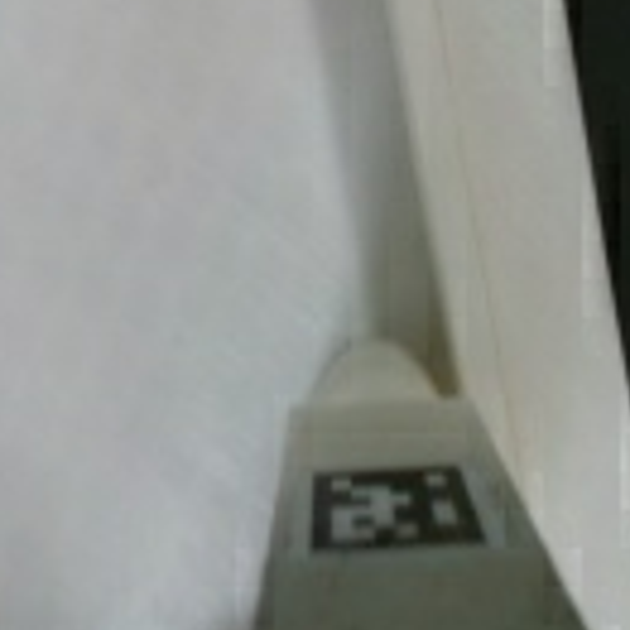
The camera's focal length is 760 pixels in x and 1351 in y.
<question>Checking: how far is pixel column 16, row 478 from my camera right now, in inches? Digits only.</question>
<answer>6.5</answer>
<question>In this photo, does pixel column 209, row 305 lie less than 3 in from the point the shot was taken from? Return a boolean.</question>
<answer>false</answer>
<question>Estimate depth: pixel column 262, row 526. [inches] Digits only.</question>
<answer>6.4</answer>
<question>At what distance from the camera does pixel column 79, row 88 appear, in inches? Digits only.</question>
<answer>6.3</answer>
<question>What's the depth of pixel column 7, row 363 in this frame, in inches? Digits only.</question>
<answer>6.5</answer>
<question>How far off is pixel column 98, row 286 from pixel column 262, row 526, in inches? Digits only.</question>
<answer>1.7</answer>
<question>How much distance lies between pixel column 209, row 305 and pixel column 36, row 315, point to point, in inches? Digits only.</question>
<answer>1.4</answer>
